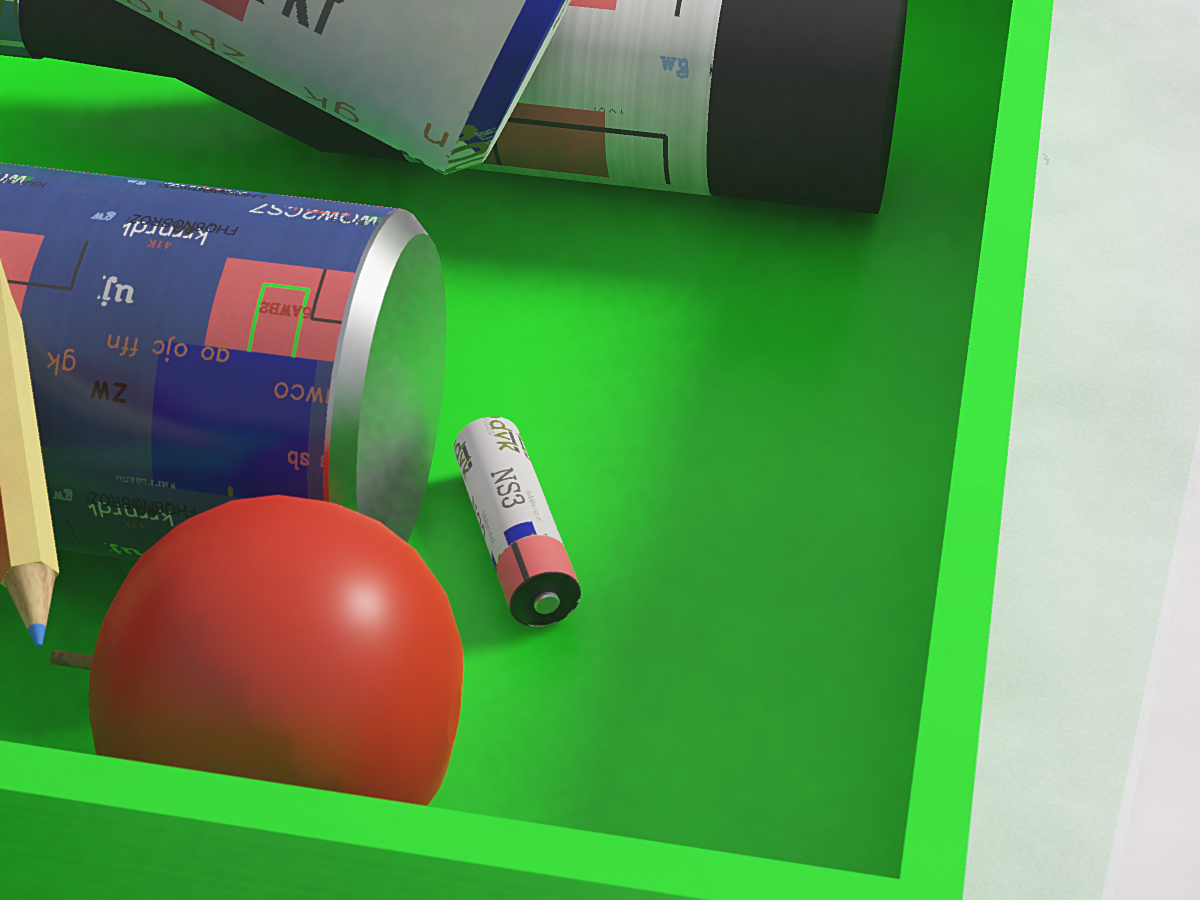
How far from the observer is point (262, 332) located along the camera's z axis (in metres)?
0.42

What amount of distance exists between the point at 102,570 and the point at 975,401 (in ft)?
0.60

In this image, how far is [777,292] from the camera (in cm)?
54.5

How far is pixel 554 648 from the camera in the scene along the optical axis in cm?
45.4

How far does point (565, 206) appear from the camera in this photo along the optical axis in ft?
1.88

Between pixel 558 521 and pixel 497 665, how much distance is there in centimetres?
4.3

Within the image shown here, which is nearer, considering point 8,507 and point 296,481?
point 8,507

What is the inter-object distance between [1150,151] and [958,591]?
0.888 feet

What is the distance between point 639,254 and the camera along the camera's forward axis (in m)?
0.56

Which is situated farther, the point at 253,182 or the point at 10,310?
the point at 253,182

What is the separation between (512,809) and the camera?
42.2 centimetres

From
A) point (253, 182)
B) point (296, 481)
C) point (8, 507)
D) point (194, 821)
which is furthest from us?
point (253, 182)

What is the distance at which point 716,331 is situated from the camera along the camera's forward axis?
53.3 cm

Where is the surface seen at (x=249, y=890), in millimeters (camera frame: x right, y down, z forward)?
(-50, 62, 332)

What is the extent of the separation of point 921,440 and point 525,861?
209 mm

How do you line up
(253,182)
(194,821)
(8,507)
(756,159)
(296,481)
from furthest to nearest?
(253,182) → (756,159) → (296,481) → (8,507) → (194,821)

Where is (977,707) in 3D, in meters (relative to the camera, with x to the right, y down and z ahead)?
(0.055, 0.038, 0.342)

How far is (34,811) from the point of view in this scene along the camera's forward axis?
33.1 cm

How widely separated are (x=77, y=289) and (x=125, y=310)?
0.034 feet

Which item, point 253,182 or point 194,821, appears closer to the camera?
point 194,821

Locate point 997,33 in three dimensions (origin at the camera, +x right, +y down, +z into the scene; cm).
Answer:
(10.8, -11.3, 63.9)

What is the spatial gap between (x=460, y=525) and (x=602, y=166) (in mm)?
115

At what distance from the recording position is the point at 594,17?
0.54 metres
